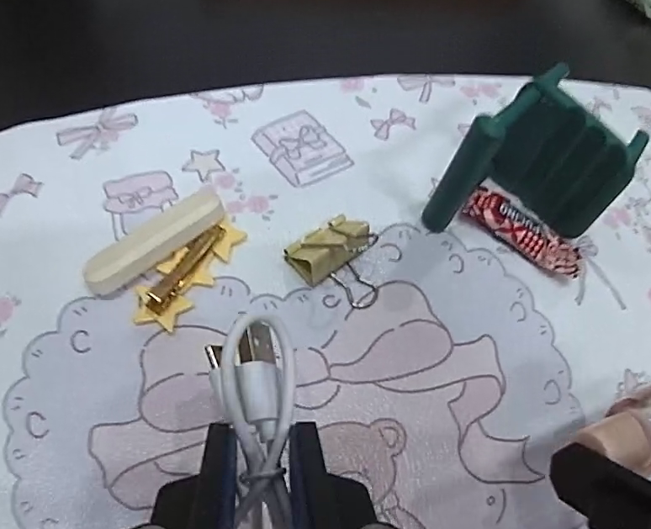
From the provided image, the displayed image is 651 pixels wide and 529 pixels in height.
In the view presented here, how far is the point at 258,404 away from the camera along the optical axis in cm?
12.0

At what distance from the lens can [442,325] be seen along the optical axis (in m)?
0.21

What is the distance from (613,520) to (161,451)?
0.14 meters

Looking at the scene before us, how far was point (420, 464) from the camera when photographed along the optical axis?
17.7 centimetres

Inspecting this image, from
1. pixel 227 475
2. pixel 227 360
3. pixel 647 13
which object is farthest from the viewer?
pixel 647 13

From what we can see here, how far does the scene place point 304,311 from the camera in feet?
0.65

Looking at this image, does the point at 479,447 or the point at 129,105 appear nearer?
the point at 479,447

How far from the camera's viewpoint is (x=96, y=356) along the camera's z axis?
0.17m

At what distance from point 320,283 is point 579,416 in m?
0.13

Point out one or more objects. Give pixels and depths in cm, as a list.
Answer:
- candy wrapper [523, 241]: 23.0 cm
- green toy chair [544, 161]: 22.8 cm

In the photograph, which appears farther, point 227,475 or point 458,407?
point 458,407

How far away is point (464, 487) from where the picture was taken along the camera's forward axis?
17.5cm

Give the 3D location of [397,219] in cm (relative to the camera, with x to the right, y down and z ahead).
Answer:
(3.3, -2.1, 23.2)

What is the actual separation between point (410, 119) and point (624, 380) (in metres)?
0.17

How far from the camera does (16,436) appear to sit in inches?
5.93

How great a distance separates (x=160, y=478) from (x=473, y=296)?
14.7 cm

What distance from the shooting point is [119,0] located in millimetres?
289

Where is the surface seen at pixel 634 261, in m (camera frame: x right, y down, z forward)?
(0.176, -0.005, 0.255)
